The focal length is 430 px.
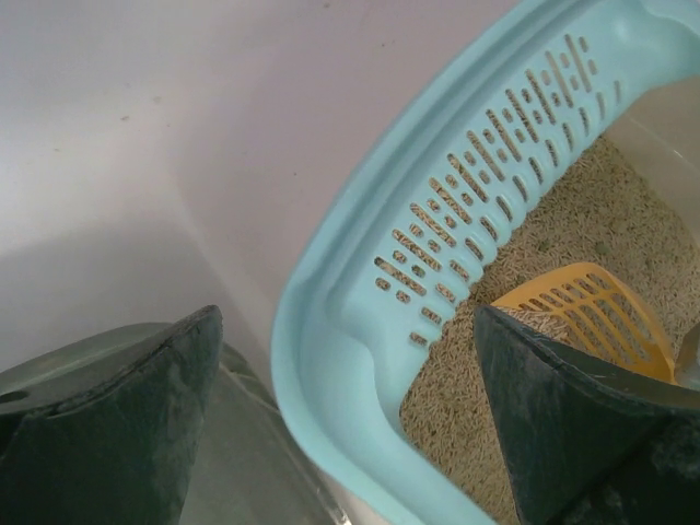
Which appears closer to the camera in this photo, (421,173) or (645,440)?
(645,440)

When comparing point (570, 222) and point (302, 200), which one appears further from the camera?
point (570, 222)

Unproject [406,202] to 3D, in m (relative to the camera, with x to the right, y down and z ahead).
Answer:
(0.024, -0.027, 0.191)

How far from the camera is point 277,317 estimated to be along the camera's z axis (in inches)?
7.58

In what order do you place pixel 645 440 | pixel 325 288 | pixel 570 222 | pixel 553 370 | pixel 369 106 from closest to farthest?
pixel 645 440, pixel 553 370, pixel 325 288, pixel 369 106, pixel 570 222

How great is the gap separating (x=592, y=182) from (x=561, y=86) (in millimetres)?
140

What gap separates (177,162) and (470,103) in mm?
181

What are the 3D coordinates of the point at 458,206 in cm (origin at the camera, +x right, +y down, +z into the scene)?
(5.0, -2.7, 20.3)

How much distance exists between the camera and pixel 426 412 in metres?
0.310

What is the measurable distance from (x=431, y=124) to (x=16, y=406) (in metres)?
0.183

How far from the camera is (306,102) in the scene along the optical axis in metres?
0.286

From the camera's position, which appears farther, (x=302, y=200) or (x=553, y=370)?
(x=302, y=200)

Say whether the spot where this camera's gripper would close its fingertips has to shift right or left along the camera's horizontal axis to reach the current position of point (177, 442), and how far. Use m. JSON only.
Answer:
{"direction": "left", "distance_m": 0.044}

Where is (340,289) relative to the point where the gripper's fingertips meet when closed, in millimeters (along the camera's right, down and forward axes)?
(-3, -7, 39)

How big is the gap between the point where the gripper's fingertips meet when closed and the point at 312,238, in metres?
0.058

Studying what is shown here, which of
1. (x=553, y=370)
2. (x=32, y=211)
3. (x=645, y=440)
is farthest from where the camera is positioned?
(x=32, y=211)

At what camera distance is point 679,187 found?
327 mm

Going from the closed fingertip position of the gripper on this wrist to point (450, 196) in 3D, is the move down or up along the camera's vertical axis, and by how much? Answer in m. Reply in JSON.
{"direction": "up", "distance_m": 0.050}

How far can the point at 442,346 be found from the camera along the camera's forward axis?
1.009 feet

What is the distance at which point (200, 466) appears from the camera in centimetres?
28.0

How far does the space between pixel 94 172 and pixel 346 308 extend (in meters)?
0.185

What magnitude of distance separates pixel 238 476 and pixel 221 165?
208mm

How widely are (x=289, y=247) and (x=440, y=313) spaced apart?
0.399ft

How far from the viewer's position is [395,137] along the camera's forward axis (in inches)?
7.87

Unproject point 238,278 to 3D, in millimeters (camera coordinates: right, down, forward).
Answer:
(-76, 10, 282)

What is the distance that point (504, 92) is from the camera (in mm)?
201

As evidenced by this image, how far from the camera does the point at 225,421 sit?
11.10 inches
